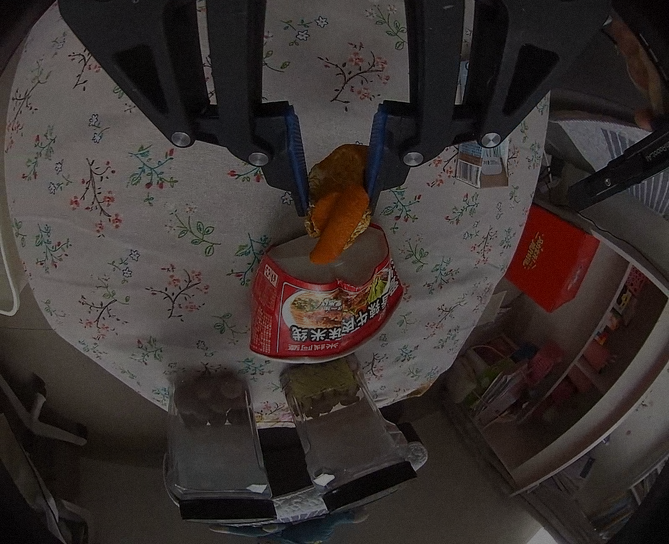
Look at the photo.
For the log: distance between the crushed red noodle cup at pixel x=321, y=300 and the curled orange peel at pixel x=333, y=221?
7.5 cm
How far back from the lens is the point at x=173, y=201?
14.9 cm
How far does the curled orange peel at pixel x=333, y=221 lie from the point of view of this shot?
9.7 cm
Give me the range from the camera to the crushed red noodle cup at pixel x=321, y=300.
16.1 cm
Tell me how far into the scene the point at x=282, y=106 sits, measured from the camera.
6.4 cm
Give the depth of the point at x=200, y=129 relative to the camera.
6.6 cm
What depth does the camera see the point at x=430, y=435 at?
101.0 cm
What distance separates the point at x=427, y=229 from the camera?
23.8 cm
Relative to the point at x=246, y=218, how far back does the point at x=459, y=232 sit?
8.1 cm
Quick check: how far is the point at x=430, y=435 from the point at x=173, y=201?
134.6 cm
